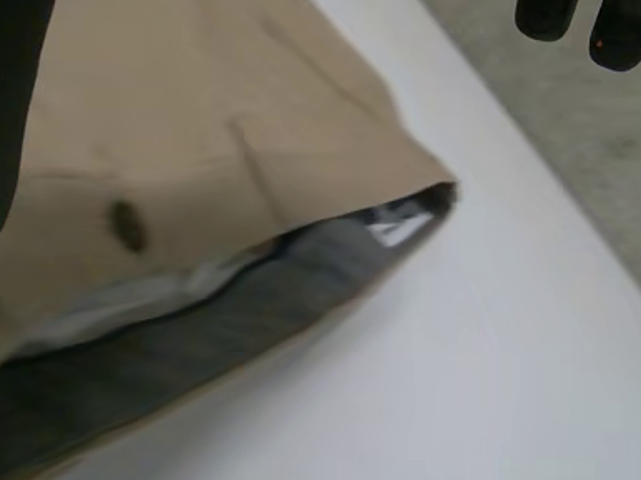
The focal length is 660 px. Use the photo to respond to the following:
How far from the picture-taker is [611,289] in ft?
1.92

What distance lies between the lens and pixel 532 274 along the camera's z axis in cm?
48.6

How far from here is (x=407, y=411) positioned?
0.30 m

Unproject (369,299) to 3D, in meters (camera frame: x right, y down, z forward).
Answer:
(0.025, 0.030, 0.337)

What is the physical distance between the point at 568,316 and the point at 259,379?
307 mm

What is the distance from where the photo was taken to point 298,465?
0.25 meters

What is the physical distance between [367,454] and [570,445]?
0.17m

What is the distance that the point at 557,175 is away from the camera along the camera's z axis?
26.59 inches

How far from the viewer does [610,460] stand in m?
0.40

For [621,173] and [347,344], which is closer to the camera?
[347,344]

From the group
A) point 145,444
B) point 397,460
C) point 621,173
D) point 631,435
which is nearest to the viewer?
point 145,444

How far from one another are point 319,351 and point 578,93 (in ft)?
1.59

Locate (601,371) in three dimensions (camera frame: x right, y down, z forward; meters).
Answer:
(0.203, 0.095, 0.467)

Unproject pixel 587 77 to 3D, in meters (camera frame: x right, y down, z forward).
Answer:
(0.268, -0.164, 0.640)

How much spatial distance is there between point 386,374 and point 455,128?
0.32 metres

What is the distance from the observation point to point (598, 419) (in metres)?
0.42

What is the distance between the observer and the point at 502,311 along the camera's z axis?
420 millimetres

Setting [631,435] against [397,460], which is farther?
[631,435]

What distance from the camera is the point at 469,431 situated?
324 mm

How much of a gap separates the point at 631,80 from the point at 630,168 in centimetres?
8.6

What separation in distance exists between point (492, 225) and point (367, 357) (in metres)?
0.23

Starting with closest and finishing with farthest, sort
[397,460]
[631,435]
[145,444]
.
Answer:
[145,444] < [397,460] < [631,435]

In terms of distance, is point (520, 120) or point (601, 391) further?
point (520, 120)
